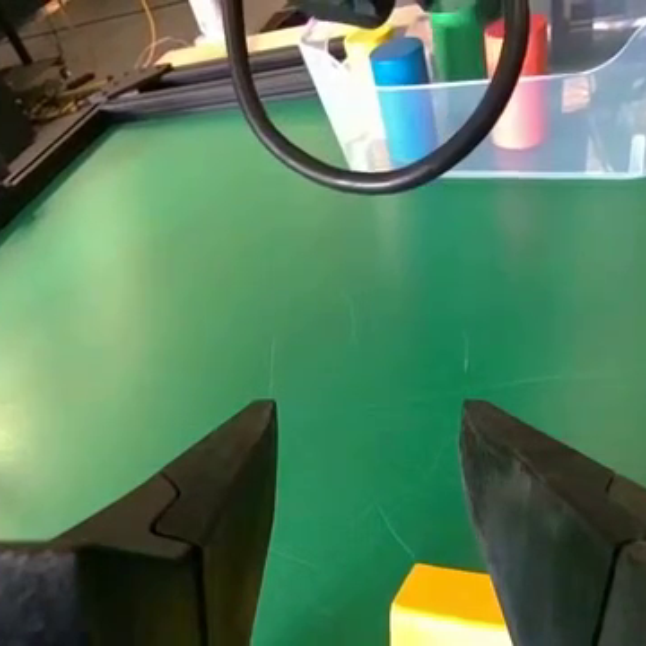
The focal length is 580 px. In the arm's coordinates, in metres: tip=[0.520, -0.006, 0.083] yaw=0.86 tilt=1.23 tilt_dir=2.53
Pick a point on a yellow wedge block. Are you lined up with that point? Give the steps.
Yellow wedge block: pixel (451, 602)
Going straight down, the gripper lands at: (430, 591)
Error right in the image ≈ 0.004 m
Error up in the image ≈ -0.003 m
Image right, in the arm's axes = (cos(yaw), sin(yaw)) = (cos(0.86), sin(0.86)) = (0.652, 0.758)
Image up, in the arm's axes = (-sin(yaw), cos(yaw)) = (-0.758, 0.652)
Move = error right · image right + error up · image up = 0.004 · (0.652, 0.758) + (-0.003) · (-0.758, 0.652) = (0.005, 0.001) m
New position = tip + move = (0.520, -0.006) + (0.005, 0.001) = (0.525, -0.005) m
Length of the move = √(0.005² + 0.001²) = 0.005 m
Lined up (within 0.02 m)? 0.005 < 0.02, so yes
